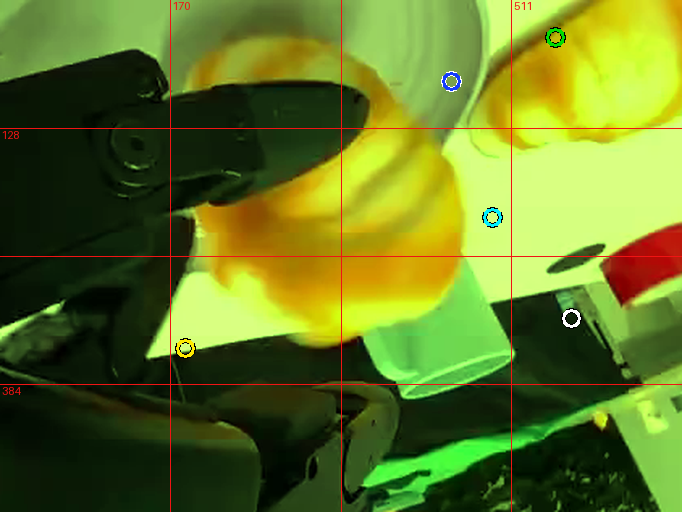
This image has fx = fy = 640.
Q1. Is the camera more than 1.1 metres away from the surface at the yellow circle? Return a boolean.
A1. false

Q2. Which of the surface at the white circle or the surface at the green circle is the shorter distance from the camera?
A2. surface at the green circle

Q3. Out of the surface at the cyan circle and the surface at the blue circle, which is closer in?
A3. surface at the blue circle

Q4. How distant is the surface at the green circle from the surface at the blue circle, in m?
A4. 0.055

